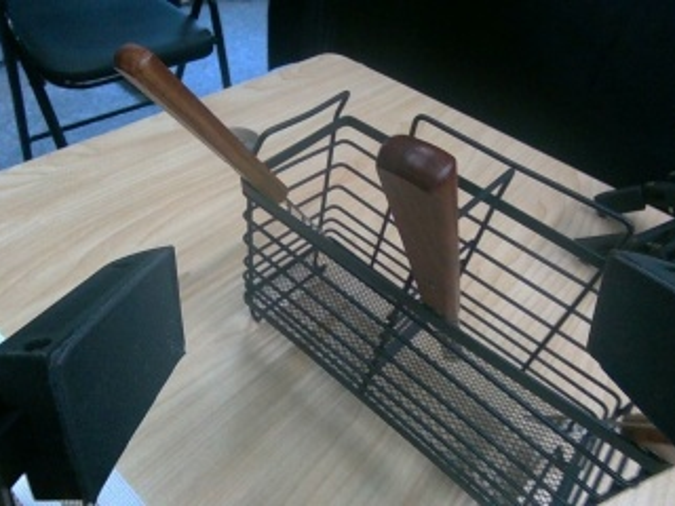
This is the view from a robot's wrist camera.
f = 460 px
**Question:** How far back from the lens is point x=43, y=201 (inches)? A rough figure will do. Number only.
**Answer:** 14

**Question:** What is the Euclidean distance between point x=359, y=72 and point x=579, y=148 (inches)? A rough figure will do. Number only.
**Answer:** 35

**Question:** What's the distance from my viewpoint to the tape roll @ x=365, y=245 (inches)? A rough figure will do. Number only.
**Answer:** can't see any tape roll

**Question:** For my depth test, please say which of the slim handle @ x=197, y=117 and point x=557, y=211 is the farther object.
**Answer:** point x=557, y=211

